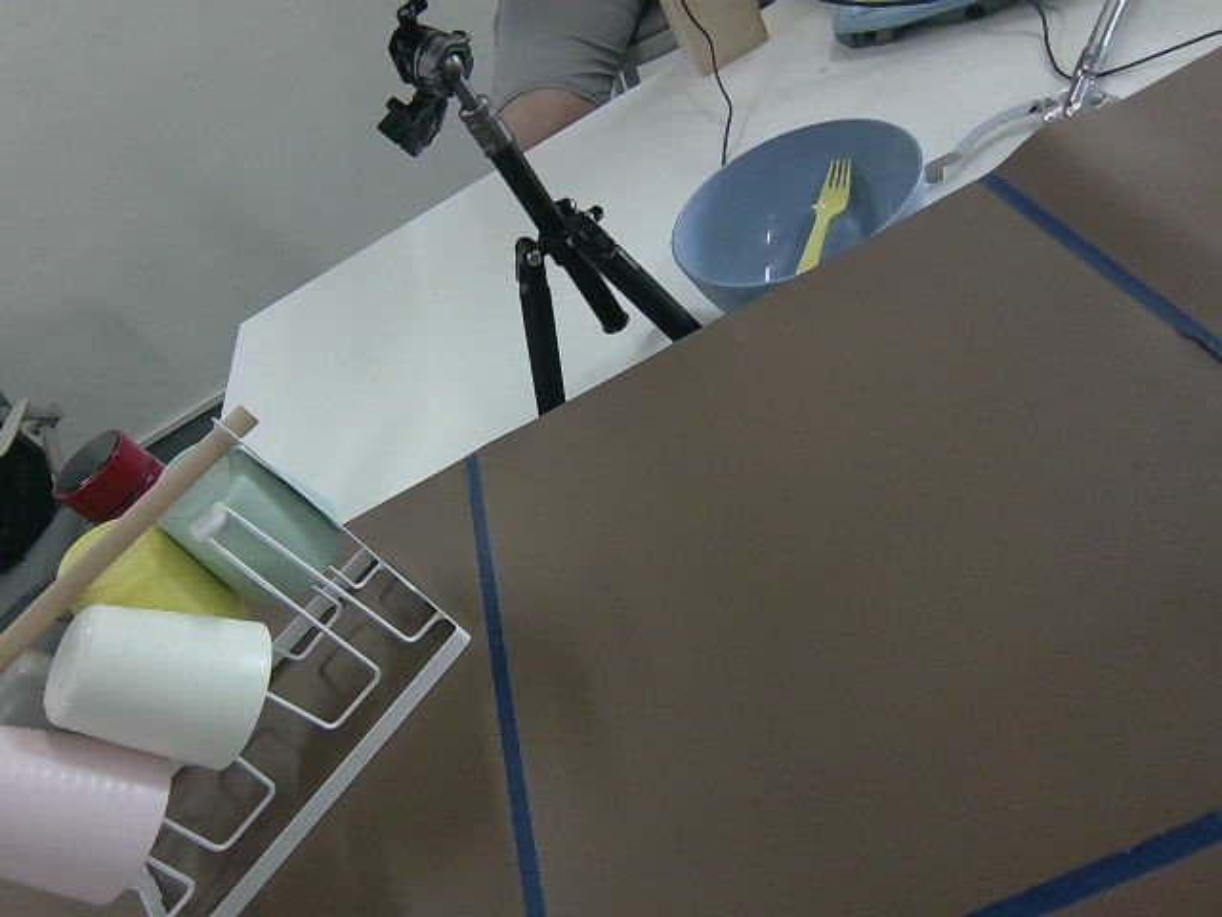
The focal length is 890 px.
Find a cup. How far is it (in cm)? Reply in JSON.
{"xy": [159, 682], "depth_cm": 41.4}
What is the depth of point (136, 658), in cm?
41.2
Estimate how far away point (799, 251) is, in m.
0.728
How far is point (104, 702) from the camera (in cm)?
40.3
